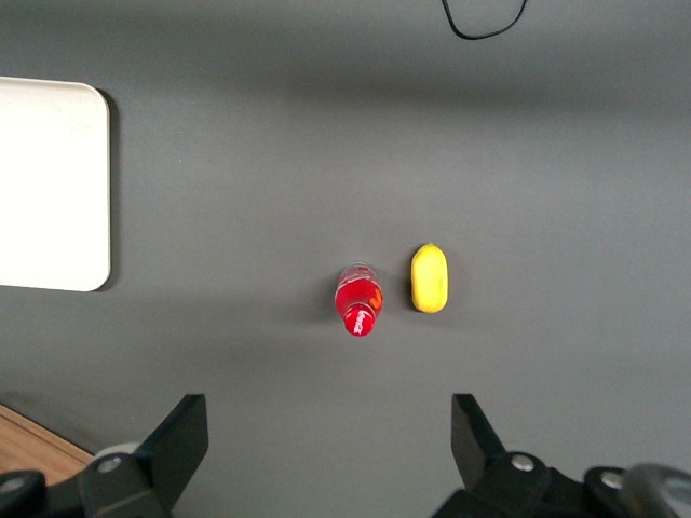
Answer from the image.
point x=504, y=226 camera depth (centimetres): 55
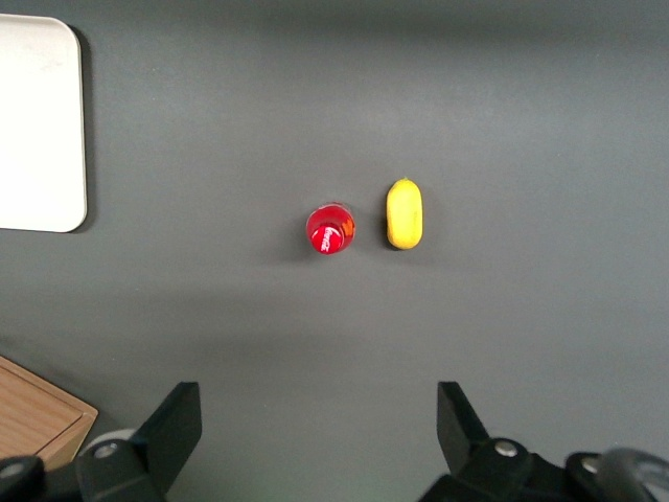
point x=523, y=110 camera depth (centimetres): 51
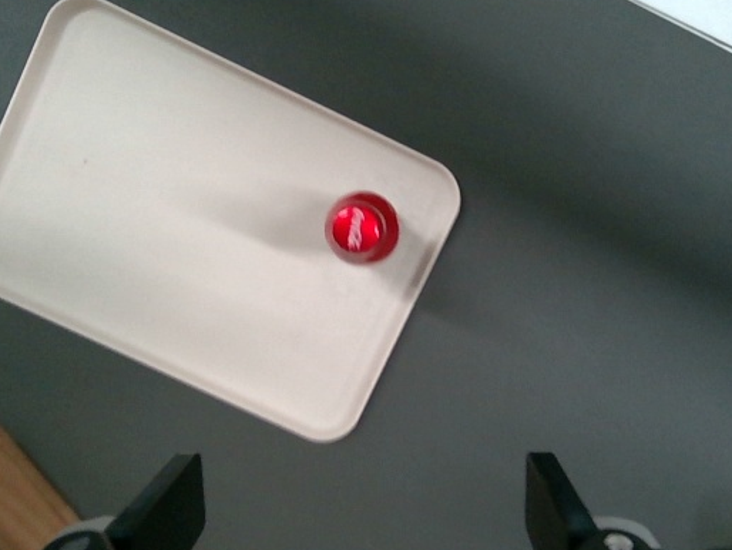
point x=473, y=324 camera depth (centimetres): 49
